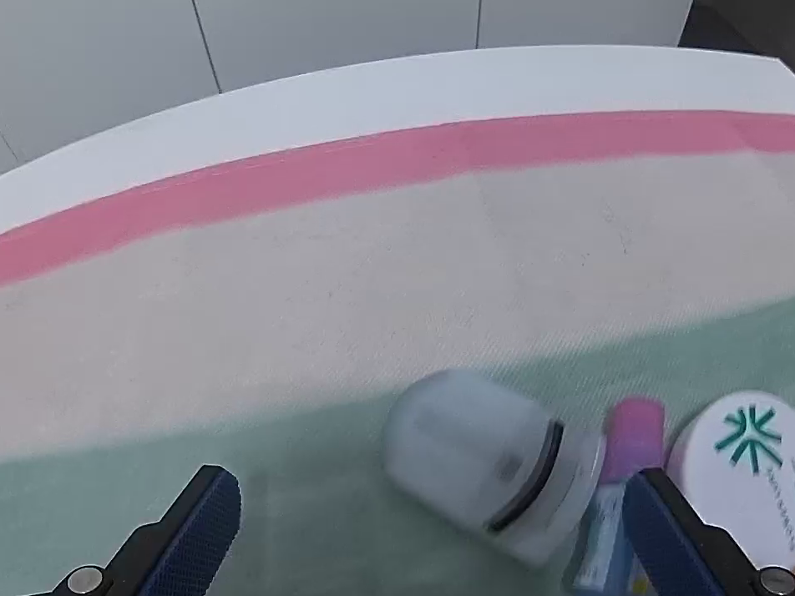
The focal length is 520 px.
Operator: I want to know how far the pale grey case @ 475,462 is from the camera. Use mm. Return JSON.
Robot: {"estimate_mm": 126}
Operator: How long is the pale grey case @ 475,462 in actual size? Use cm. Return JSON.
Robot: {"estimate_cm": 5.8}
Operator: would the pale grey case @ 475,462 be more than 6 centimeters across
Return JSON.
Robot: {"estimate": false}
